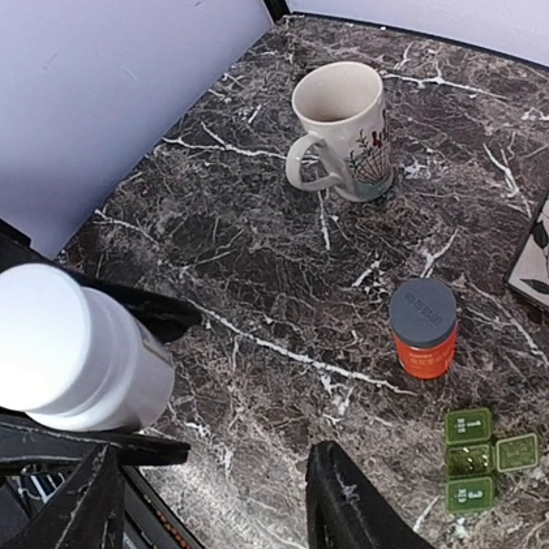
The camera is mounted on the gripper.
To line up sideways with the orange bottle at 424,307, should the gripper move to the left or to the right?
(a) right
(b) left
(a)
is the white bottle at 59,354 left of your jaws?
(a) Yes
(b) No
(a)
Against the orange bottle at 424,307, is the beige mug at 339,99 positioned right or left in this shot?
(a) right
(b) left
(b)
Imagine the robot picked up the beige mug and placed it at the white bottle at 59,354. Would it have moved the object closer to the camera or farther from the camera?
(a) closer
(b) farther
(a)
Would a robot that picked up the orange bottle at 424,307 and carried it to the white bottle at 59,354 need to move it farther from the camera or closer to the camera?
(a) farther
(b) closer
(b)
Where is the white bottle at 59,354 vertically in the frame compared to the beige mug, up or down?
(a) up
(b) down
(b)
